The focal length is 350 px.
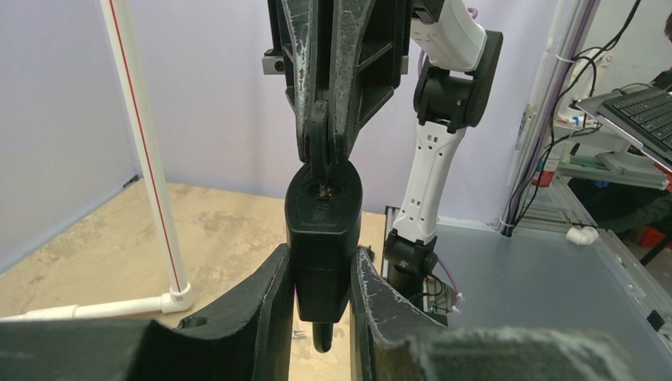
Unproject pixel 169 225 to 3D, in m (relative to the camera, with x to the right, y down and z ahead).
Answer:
(-0.250, 0.053, 0.524)

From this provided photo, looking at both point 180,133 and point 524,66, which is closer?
point 524,66

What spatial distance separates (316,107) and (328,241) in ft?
0.149

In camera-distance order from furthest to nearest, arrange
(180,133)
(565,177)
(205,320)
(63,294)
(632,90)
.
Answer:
(565,177), (180,133), (632,90), (63,294), (205,320)

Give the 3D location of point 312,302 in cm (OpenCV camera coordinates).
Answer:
(-0.9, 4.2, 12.9)

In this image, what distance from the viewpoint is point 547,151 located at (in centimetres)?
76.5

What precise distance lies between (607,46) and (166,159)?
3.342ft

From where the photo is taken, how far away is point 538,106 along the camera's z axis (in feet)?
2.397

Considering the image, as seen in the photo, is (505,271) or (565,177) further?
(565,177)

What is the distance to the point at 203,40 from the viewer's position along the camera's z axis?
2.652ft

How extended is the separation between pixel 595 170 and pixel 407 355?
4.699 feet

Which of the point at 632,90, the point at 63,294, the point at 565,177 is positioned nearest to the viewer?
the point at 63,294

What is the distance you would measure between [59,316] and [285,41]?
61.8 centimetres

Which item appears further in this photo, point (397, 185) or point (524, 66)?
point (397, 185)

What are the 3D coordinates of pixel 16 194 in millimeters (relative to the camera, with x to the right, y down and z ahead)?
(-633, 7, 692)

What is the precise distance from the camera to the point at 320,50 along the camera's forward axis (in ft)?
0.416

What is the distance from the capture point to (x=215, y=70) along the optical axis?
0.838 meters

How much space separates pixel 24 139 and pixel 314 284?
0.845 metres

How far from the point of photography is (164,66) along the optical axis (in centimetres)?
85.5

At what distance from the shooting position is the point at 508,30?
0.709 metres

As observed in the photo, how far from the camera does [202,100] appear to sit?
2.894 feet

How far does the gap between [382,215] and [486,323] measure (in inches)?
14.97

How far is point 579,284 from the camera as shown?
720 millimetres
